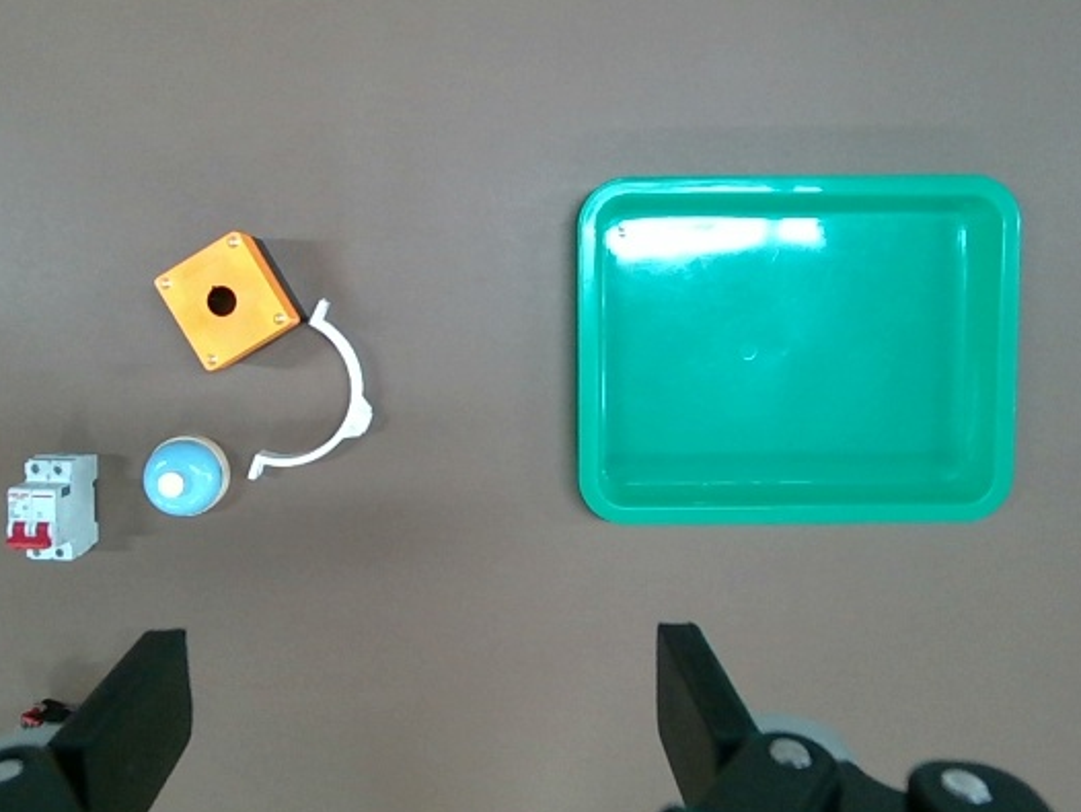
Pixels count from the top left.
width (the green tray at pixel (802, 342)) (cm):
33.2
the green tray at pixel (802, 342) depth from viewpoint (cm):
62.8
